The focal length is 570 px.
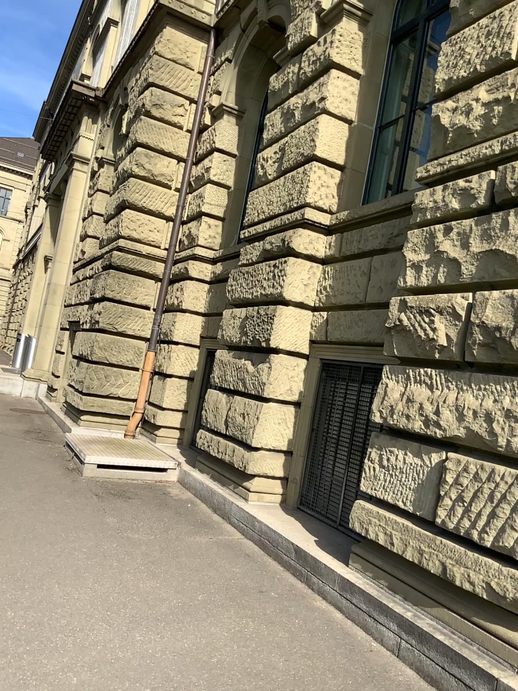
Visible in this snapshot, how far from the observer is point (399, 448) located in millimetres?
3961

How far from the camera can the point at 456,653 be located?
3105 millimetres

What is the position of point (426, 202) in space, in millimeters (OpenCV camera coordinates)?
(1226, -988, 4188)

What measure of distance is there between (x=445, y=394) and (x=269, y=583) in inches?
74.7

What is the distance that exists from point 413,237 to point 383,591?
2450 mm

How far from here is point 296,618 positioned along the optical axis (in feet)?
12.2

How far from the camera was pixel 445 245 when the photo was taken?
3945mm

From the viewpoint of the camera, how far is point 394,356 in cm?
419

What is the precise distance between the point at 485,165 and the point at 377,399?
5.76 feet

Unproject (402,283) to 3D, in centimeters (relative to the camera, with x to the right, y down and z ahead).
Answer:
(106, -40, 422)

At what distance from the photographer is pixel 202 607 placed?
143 inches

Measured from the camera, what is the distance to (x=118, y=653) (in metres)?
2.92

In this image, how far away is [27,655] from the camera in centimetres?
278

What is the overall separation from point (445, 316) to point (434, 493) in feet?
3.75

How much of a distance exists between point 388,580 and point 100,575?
6.25ft

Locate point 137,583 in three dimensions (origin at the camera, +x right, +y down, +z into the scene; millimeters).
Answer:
(-795, 1617, 3793)

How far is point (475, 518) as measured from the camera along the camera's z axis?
10.6ft
